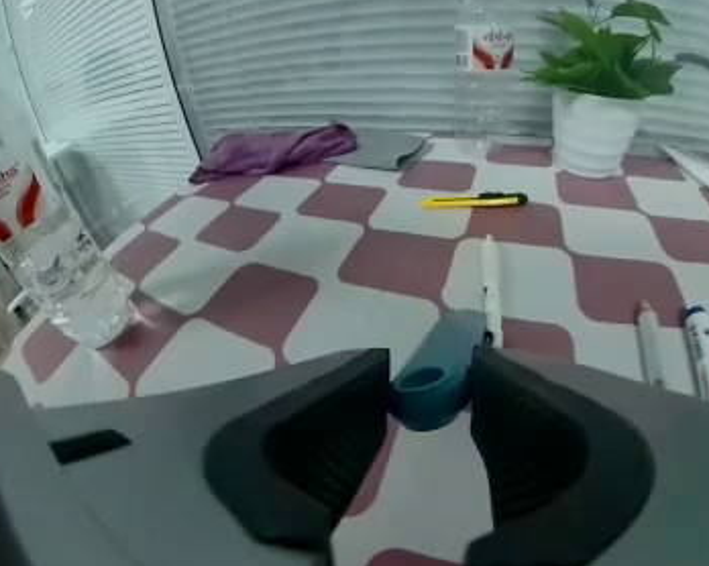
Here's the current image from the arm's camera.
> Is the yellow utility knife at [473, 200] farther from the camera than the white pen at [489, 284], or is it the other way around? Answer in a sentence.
Comparing the yellow utility knife at [473, 200] with the white pen at [489, 284], the object at greater depth is the yellow utility knife.
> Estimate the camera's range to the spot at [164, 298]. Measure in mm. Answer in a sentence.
From the lens, the spot at [164, 298] is about 271 millimeters away.
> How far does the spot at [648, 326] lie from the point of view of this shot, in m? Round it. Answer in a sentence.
The z-distance from the camera to the spot at [648, 326] is 0.14 meters.
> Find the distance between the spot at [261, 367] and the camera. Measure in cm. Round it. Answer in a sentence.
The distance from the camera to the spot at [261, 367] is 21 centimeters.
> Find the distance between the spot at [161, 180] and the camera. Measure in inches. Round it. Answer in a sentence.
The spot at [161, 180] has a depth from the camera of 32 inches.
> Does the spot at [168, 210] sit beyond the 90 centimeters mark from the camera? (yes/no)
no
